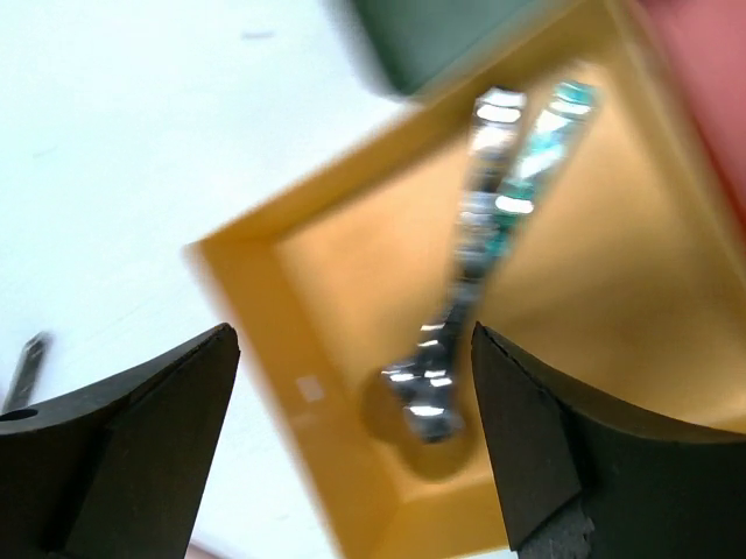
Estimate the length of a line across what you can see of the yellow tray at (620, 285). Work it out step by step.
Real span ≈ 21.6 cm
Opposite edges: (278, 402), (717, 189)
Apparent span = √((717 - 278)² + (402 - 189)²) = 488 px
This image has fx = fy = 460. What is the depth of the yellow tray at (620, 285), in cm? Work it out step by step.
Depth = focal length × real span / apparent span = 460 × 21.6 / 488 = 20.4 cm
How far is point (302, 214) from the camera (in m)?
0.249
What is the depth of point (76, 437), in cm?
6.9
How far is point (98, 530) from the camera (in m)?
0.076
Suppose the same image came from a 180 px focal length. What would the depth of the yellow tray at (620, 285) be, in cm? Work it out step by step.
Depth = focal length × real span / apparent span = 180 × 21.6 / 488 = 8.0 cm
